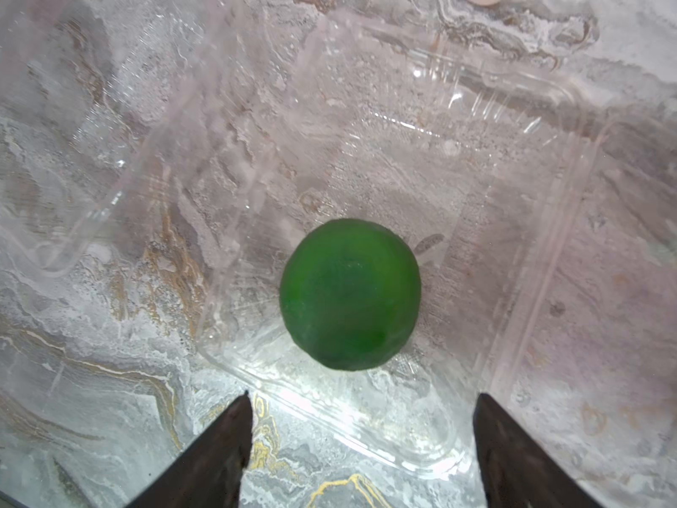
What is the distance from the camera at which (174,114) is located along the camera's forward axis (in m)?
0.218

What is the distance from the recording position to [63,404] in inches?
8.67

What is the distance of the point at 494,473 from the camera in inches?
3.10

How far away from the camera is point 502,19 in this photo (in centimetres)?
17.3

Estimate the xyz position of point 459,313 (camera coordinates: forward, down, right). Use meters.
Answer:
(0.169, 0.034, 0.074)

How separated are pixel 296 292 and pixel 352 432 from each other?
0.333 ft

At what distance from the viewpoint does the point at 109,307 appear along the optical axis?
0.218 meters

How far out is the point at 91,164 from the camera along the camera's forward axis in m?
0.229

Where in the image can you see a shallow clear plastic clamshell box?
(436, 185)

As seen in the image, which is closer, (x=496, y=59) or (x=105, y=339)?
(x=496, y=59)

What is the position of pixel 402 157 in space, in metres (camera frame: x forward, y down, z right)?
(0.182, -0.059, 0.042)

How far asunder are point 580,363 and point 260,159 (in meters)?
0.231

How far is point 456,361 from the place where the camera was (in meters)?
0.168

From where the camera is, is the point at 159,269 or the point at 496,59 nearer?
the point at 496,59

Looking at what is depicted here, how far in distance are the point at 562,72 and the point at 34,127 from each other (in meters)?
0.387

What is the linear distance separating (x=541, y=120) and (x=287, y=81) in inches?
6.62

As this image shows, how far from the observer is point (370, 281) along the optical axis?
12.4 cm

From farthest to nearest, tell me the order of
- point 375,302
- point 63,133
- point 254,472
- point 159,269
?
point 63,133 > point 159,269 > point 254,472 > point 375,302
